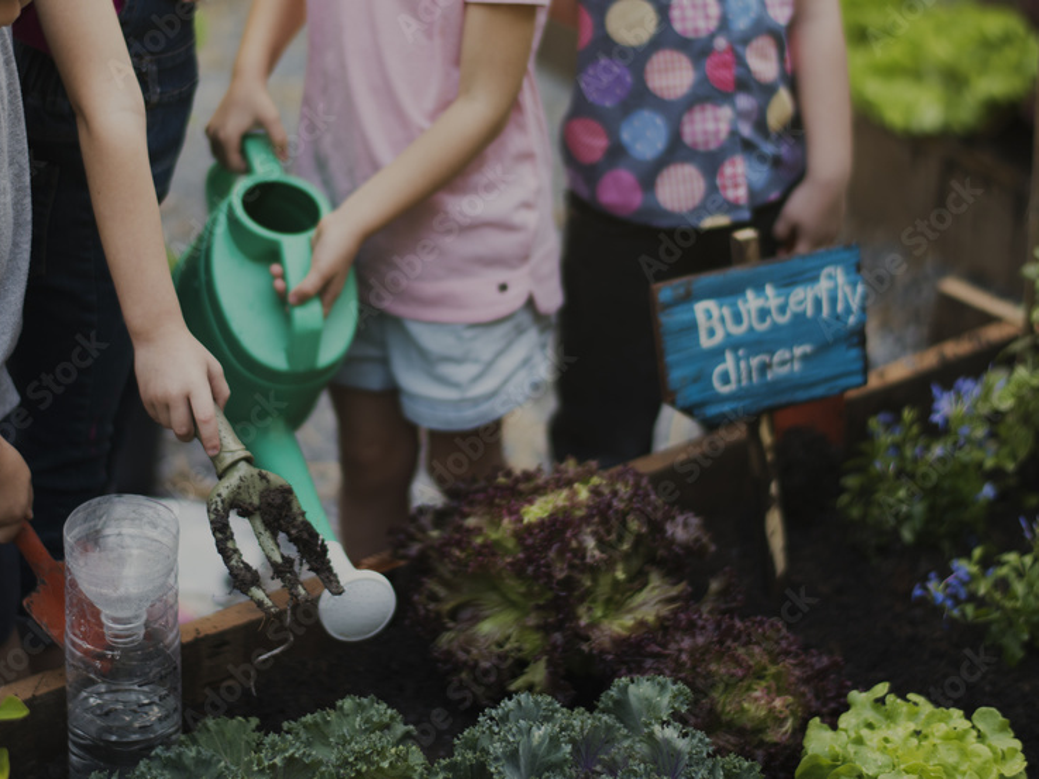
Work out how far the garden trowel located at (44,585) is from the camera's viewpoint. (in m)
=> 1.52
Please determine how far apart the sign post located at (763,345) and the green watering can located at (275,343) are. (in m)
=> 0.46
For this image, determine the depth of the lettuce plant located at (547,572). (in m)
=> 1.56
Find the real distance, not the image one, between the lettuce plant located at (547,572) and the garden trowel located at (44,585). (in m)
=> 0.40
